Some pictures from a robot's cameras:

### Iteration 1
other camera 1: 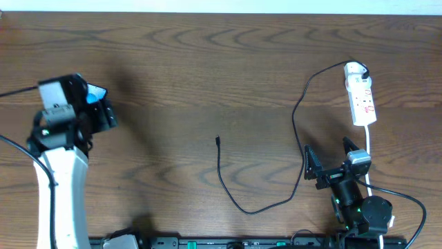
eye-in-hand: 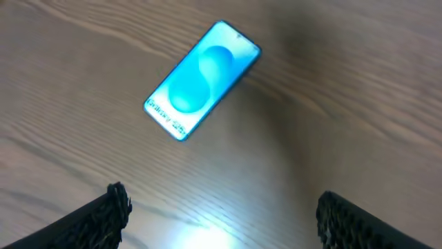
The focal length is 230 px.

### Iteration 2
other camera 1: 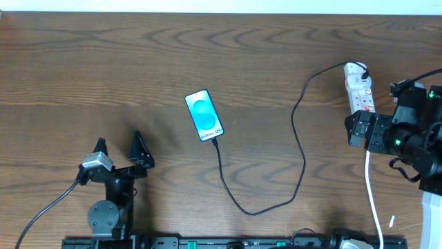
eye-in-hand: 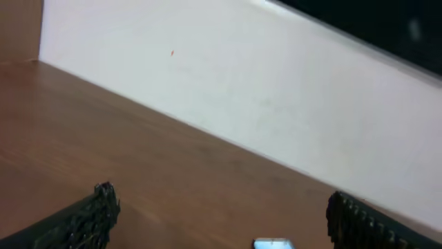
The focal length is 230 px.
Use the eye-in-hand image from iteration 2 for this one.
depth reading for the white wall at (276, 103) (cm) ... 59.6
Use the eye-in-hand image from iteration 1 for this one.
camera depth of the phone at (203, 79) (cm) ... 29.2
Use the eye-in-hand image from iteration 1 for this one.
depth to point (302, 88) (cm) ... 28.5
